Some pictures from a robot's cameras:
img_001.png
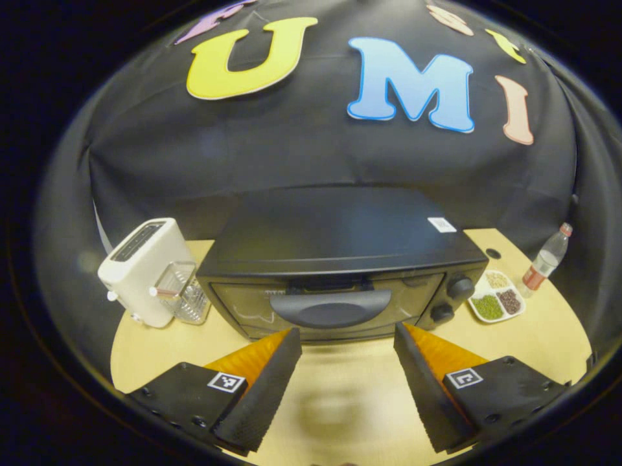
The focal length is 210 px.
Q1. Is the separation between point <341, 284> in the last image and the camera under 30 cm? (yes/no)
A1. yes

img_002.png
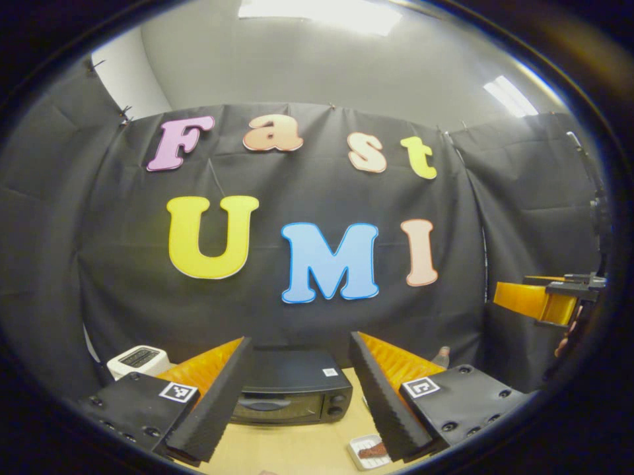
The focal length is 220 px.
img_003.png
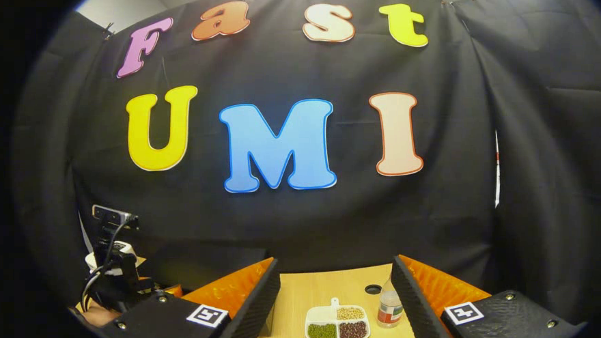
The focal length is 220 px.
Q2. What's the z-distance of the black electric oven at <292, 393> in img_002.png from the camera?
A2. 34.2 cm

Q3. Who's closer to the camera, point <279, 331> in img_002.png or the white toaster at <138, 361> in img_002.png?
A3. the white toaster at <138, 361> in img_002.png

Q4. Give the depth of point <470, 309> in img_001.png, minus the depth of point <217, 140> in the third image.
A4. -35.4 cm

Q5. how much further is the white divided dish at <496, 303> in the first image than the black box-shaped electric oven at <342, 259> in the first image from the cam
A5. 7.4 cm

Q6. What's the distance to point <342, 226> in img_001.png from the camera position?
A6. 23.5 cm

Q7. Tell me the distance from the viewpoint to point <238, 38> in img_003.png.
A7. 60.6 cm

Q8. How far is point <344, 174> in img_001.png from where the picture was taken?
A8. 53.4 cm

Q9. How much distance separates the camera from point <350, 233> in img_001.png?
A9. 22.1 cm

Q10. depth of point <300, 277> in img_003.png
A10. 65.6 cm

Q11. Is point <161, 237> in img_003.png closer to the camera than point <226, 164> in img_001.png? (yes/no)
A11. no

